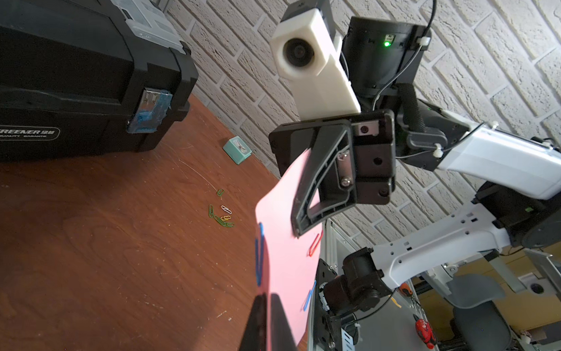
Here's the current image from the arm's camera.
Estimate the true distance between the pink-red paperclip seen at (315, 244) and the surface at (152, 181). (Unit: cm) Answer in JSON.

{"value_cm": 31.4}

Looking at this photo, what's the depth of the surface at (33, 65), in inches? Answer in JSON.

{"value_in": 7.6}

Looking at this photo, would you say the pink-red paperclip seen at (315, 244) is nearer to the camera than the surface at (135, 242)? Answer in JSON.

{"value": true}

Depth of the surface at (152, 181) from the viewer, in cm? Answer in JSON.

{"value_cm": 37.3}

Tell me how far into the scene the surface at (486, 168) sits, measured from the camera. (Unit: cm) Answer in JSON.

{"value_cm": 31.1}

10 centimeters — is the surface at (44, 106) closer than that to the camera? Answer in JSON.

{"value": false}

